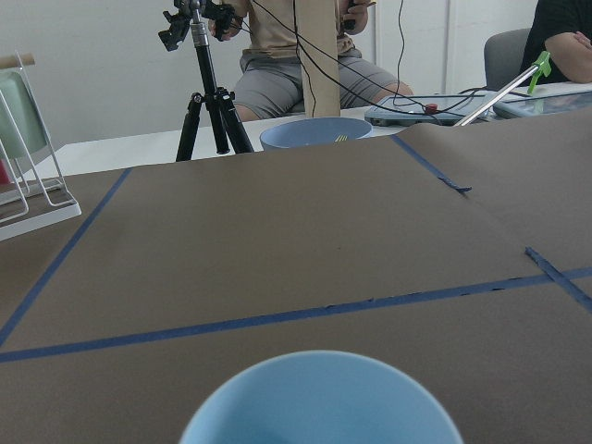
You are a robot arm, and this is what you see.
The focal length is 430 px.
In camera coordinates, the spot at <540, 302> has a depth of 0.287m.
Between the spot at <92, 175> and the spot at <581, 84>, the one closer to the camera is the spot at <92, 175>.
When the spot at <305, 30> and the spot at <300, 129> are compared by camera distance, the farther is the spot at <305, 30>.
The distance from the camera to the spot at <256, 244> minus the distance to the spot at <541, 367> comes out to 0.157m.
